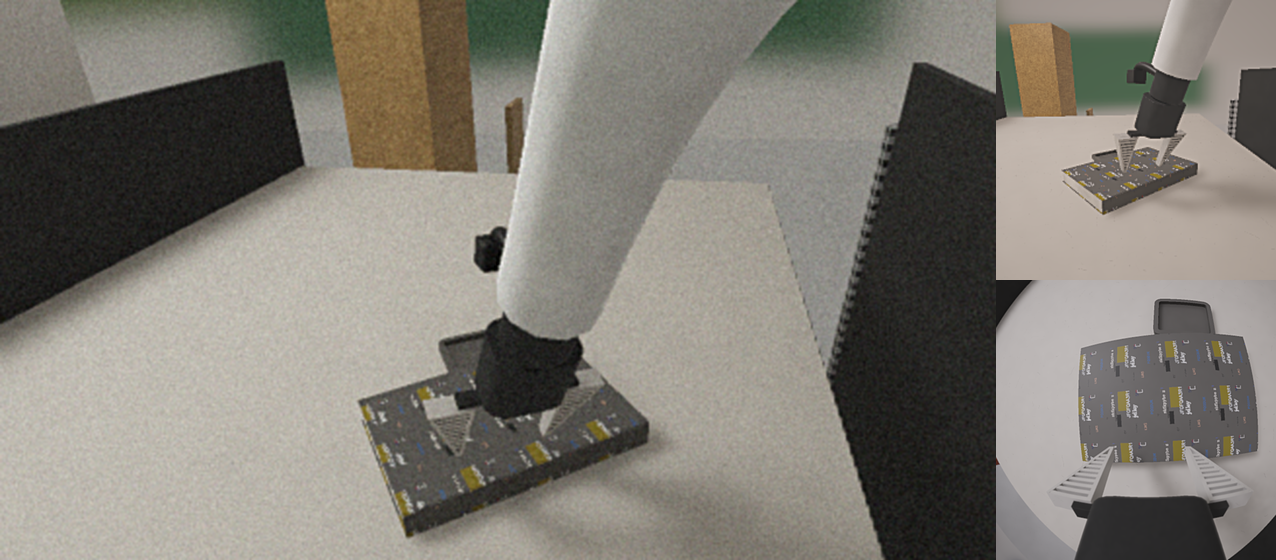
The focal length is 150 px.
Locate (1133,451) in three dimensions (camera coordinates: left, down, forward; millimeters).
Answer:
(4, 37, 167)

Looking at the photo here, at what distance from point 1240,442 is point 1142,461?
123 mm

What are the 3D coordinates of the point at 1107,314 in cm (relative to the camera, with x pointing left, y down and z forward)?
(5.5, -18.3, 20.4)

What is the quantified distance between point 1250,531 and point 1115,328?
43.4cm

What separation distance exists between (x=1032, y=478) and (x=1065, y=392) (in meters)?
0.20

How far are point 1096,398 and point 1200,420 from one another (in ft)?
0.41

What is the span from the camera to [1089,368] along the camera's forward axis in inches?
7.04

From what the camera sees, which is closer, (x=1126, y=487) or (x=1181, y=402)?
(x=1181, y=402)

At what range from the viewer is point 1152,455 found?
0.532 feet

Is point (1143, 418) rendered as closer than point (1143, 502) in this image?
No

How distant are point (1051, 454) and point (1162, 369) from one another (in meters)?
0.22

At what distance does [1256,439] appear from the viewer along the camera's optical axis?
5.35 inches

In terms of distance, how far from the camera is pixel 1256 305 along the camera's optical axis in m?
0.15

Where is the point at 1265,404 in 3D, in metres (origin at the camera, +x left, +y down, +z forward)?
(-0.191, -0.023, 0.154)

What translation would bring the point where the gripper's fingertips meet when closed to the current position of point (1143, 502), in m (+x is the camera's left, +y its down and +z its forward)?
(0.011, 0.006, -0.083)

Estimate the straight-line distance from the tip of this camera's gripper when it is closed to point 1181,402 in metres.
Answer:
0.07

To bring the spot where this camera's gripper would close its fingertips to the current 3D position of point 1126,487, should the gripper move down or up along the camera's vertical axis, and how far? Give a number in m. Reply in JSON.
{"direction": "down", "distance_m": 0.066}

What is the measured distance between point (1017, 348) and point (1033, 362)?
108 millimetres

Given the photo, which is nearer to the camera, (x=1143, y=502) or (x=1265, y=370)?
(x=1143, y=502)

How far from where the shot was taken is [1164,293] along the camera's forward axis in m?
0.18

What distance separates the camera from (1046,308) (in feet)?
0.79

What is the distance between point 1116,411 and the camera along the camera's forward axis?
6.72 inches

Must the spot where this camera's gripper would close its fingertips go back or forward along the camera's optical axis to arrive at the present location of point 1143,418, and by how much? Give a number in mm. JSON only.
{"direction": "forward", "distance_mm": 24}

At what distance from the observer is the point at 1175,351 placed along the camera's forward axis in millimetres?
157

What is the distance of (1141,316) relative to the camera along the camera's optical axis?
0.19 m
